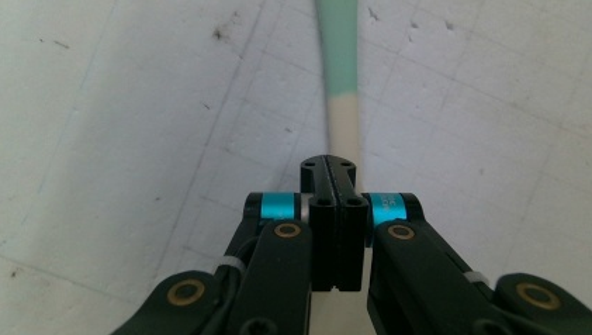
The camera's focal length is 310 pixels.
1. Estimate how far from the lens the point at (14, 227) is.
Roughly 0.111 metres from the viewpoint.
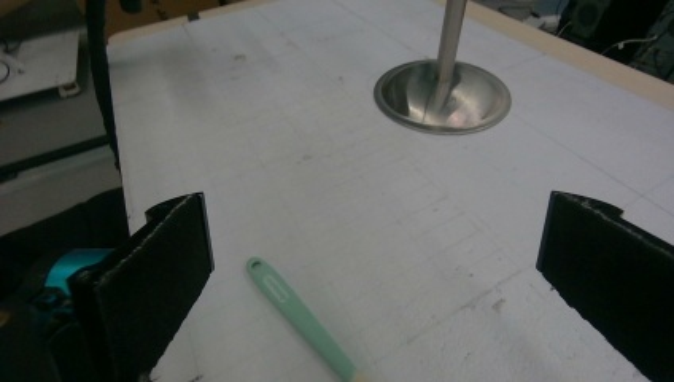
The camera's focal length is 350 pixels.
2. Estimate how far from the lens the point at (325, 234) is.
Roughly 0.267 metres from the viewpoint.
